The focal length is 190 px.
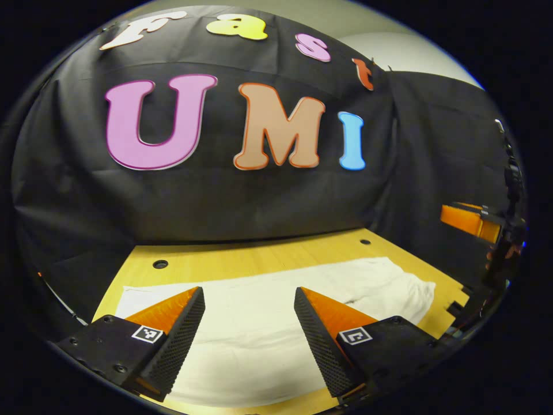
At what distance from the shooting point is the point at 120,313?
220mm

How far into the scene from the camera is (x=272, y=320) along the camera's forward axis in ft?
1.030

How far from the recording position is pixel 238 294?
1.279ft

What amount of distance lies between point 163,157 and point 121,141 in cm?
14.9

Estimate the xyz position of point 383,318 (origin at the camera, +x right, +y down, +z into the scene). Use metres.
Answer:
(0.271, 0.294, 0.308)

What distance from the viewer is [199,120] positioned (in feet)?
1.367

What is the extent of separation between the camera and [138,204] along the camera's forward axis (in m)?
0.436

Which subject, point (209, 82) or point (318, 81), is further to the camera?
point (318, 81)

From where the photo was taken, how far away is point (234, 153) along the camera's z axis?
49.6 centimetres

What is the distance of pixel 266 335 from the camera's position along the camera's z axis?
0.270m

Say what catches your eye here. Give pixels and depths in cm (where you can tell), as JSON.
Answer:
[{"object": "black cloth wall", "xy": [230, 202], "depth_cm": 55.5}, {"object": "wooden table", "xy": [253, 259]}]

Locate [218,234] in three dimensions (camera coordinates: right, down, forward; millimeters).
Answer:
(-193, 104, 582)

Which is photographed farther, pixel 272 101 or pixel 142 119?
pixel 272 101

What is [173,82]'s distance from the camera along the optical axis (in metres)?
0.342

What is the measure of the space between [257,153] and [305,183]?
0.669 ft

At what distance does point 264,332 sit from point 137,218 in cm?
50.8

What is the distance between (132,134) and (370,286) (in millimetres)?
834
